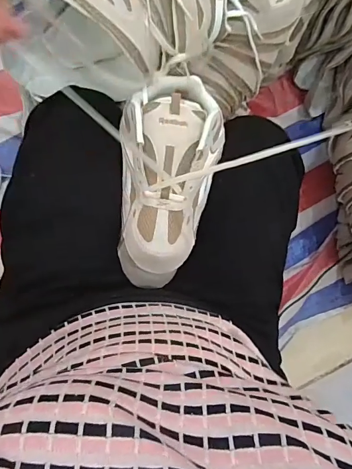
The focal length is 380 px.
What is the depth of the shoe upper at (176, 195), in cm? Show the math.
Opposite edges: (168, 75), (167, 284)
Actual size ≈ 26.6 cm
Apparent size = √((168 − 167)² + (284 − 75)²) = 209 px
Depth = focal length × actual size / apparent size = 380 × 26.6 / 209 = 48.4 cm
